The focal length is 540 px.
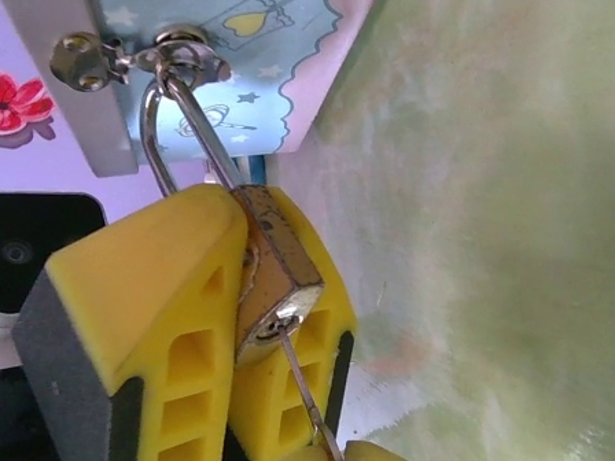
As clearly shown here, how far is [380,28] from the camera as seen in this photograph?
0.136 m

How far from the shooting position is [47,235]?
0.174 meters

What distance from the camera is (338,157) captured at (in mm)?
186

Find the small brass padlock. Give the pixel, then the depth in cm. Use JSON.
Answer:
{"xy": [276, 277], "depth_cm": 9.6}

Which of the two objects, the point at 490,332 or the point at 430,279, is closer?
the point at 490,332

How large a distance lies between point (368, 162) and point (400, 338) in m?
0.053

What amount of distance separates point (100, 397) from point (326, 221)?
135mm

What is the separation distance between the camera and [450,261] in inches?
4.77

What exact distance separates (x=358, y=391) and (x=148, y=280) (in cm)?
13.7

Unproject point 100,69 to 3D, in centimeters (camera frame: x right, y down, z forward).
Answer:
(-4.6, -3.6, 12.2)

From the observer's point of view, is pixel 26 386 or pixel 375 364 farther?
pixel 375 364

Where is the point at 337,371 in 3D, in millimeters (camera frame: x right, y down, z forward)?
(7, 34, 128)

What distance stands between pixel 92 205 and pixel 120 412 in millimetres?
116

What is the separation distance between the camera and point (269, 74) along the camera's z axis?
150 mm

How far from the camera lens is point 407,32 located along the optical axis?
12.3 centimetres

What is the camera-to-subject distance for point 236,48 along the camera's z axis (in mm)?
133

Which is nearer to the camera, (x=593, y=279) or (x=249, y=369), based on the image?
(x=593, y=279)

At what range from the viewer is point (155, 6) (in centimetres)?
11.2
